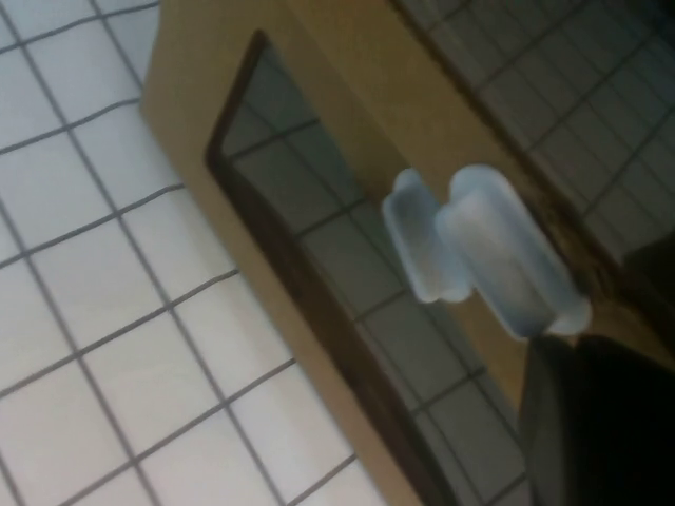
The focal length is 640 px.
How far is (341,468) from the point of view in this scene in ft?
0.900

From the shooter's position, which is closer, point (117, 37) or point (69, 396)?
point (69, 396)

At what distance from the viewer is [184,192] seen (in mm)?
305

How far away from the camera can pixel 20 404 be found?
25.2 cm

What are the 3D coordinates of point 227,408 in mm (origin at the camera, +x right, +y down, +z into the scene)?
(-43, 63, 272)

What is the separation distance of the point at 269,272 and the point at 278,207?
31 mm

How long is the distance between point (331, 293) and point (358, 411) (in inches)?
1.92

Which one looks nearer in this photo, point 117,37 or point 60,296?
point 60,296

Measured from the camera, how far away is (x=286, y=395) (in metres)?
0.280

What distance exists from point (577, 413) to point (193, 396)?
0.219m

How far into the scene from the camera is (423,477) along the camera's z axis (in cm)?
23.5

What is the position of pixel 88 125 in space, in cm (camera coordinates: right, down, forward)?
(-11.4, -6.4, 30.5)

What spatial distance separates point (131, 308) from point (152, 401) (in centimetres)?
4.1

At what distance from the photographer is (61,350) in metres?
0.264

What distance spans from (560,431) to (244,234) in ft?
0.690

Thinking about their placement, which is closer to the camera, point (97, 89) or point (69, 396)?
point (69, 396)

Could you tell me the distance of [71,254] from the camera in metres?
0.279

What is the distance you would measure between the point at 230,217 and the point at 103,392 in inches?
3.47

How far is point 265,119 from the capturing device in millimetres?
223

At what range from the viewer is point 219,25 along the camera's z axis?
0.689 ft

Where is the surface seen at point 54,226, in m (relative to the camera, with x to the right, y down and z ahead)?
(-0.121, -0.015, 0.282)
